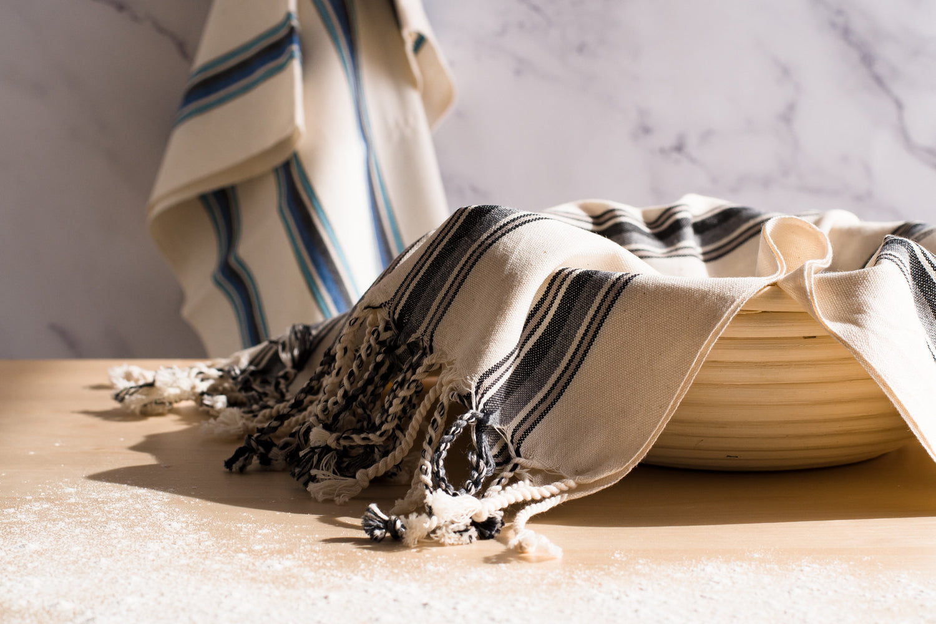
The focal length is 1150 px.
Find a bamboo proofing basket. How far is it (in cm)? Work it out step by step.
Location: (779, 399)
Endpoints: (679, 406), (882, 391)
Span in the image = sqrt((882 - 679)^2 + (406 - 391)^2) = 204 px
Physical span ≈ 14.5 cm
Depth = focal length * physical span / span in the image = 1150 * 14.5 / 204 = 81.7 cm
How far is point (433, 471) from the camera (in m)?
0.78
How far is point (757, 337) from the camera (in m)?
0.81
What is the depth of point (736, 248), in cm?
117.3
